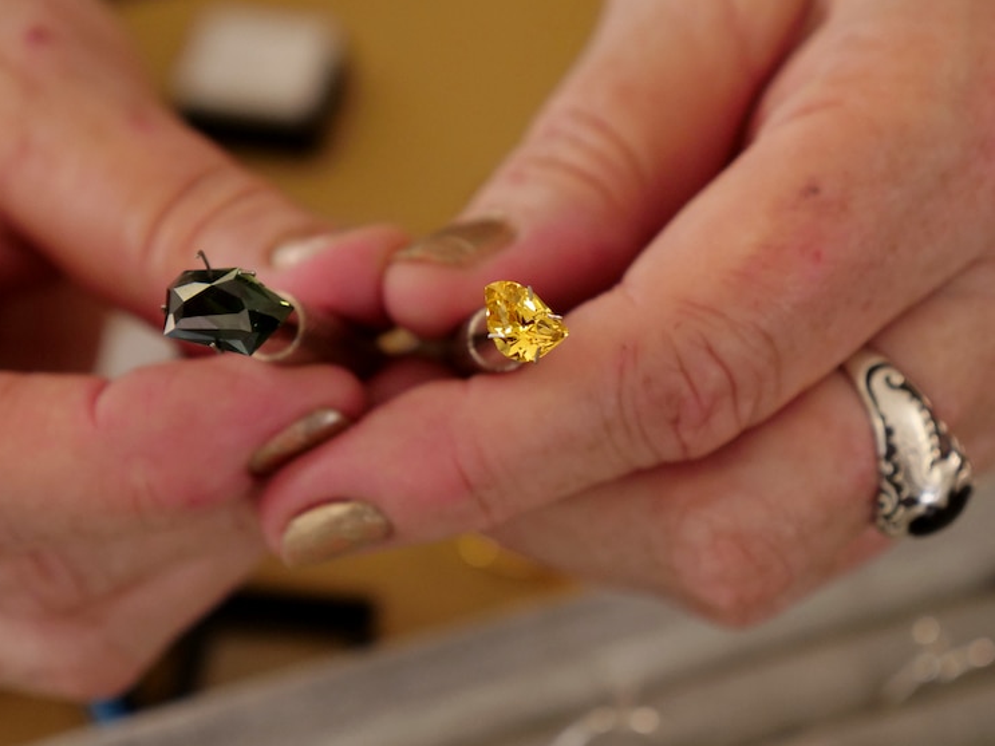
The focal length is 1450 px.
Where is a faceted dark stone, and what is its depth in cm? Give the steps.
Pixel: (222, 310)
Endpoints: (166, 304), (288, 316)
Size in pixels = √((288 − 166)² + (316 − 304)²) = 123 px
True size ≈ 1.1 cm
Depth = focal length × true size ÷ size in pixels = 1450 × 1.1 ÷ 123 = 13.0 cm
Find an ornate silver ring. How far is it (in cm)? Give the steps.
Pixel: (909, 452)
Endpoints: (869, 351), (938, 531)
Size in pixels = √((938 − 869)² + (531 − 351)²) = 193 px
True size ≈ 2.2 cm
Depth = focal length × true size ÷ size in pixels = 1450 × 2.2 ÷ 193 = 16.5 cm
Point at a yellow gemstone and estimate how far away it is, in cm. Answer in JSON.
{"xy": [521, 322], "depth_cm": 13.9}
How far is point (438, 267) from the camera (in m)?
0.162
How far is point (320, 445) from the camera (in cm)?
16.3
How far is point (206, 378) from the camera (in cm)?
15.7
